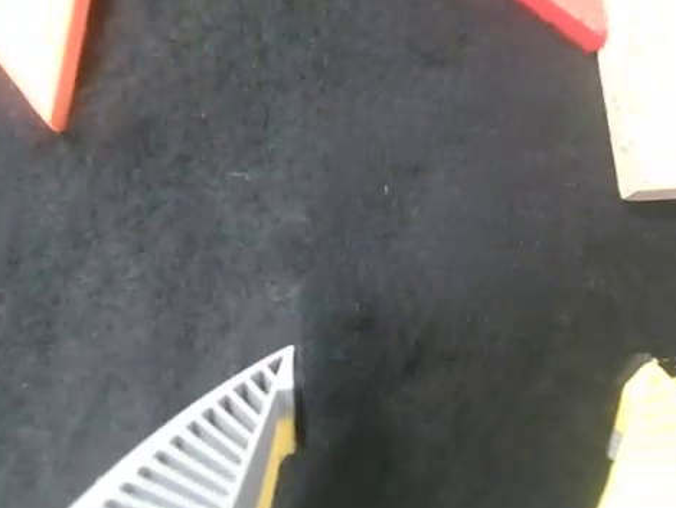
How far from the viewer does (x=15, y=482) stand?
0.139 m

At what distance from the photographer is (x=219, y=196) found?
152 mm

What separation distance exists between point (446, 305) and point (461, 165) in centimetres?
3.3

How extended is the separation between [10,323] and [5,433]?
0.024m

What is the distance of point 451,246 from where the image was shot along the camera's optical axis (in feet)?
0.492

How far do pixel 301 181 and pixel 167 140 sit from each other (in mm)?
33

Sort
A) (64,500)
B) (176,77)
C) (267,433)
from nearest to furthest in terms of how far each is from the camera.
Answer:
(267,433) < (64,500) < (176,77)

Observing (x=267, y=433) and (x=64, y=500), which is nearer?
(x=267, y=433)

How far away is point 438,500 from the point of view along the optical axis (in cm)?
13.8

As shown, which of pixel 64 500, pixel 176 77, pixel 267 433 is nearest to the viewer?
pixel 267 433

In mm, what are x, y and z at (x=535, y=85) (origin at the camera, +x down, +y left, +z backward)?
(-40, -47, -158)

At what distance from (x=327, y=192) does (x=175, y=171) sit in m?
0.036

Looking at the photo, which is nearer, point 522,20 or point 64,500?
point 64,500

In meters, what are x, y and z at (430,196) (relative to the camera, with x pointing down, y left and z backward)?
(-0.013, -0.021, -0.152)

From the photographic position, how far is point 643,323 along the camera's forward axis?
0.146 m

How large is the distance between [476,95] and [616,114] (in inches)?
1.29

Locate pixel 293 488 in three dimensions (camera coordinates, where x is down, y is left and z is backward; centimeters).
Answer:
(5.0, 0.9, -13.8)

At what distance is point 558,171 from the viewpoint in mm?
154

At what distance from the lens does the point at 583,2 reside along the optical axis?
0.507 feet

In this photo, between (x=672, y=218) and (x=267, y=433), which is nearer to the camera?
(x=267, y=433)

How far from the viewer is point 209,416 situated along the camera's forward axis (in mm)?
109

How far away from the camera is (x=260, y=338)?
0.476ft

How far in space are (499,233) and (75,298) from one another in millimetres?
97
